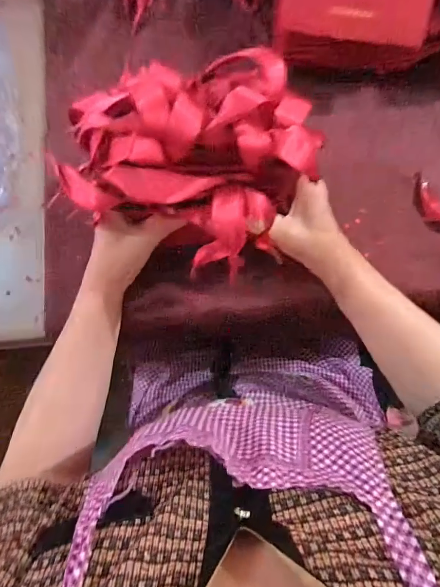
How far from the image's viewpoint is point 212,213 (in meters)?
0.272

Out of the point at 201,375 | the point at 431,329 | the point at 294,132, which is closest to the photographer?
the point at 294,132

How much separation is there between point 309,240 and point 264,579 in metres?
0.256

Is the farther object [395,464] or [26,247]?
[26,247]

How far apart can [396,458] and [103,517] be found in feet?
0.682

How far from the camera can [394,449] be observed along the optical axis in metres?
0.280

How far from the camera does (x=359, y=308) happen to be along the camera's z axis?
14.59 inches

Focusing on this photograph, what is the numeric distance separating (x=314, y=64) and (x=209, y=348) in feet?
1.304

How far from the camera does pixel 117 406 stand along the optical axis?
58.5cm

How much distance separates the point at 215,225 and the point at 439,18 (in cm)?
35.7

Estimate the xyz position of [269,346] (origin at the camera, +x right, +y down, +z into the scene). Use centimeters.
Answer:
(7.8, 8.3, 58.8)

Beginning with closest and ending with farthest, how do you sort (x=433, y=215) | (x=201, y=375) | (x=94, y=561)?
(x=94, y=561) < (x=433, y=215) < (x=201, y=375)

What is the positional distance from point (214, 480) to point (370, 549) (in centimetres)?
10.5

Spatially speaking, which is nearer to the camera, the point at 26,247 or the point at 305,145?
the point at 305,145

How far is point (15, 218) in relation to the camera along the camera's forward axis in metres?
0.440

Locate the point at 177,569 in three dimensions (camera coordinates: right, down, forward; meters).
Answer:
(-0.023, 0.152, 0.206)

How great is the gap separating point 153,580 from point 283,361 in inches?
16.00

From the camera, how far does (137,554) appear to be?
8.43 inches

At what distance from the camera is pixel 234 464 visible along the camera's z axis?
0.856ft

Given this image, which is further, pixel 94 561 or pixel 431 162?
pixel 431 162

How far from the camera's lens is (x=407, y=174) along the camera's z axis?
1.371ft

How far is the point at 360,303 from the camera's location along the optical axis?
367 mm

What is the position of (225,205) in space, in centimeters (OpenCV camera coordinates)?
(0.4, -6.3, 26.9)
